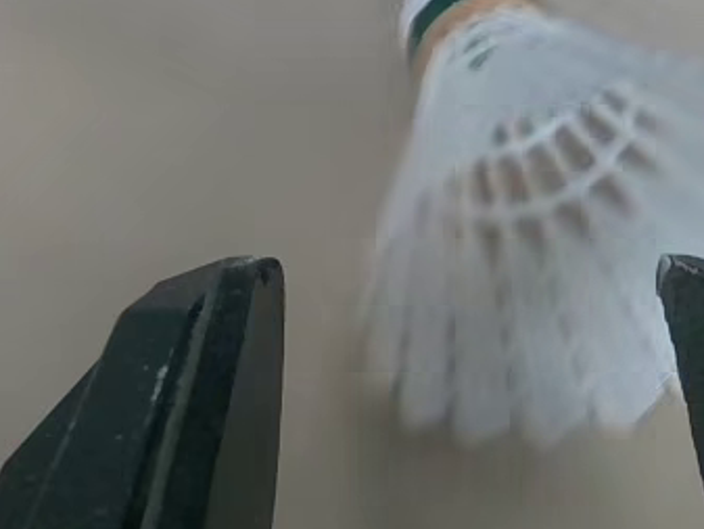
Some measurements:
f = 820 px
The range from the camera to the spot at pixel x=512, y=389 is 0.116 m.
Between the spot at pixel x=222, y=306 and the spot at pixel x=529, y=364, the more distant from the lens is the spot at pixel x=529, y=364.
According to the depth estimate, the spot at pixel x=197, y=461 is 0.064 m from the camera.
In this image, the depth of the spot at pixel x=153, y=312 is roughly 0.076 m.
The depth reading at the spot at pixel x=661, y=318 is 0.125 m.
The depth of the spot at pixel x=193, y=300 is 0.080 m.
